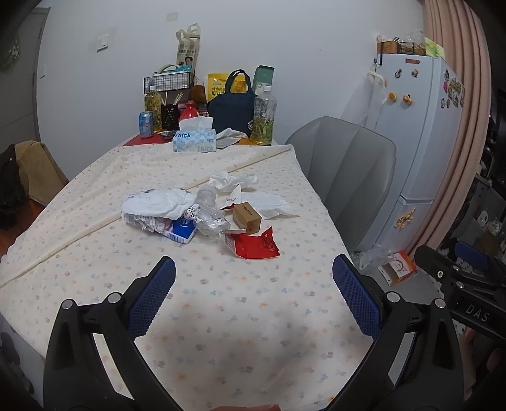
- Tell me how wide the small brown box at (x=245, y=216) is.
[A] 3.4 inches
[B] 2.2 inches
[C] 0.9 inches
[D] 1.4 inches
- [D]
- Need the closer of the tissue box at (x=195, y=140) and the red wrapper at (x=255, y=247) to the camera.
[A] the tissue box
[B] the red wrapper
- [B]
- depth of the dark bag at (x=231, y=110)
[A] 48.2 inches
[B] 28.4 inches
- [B]
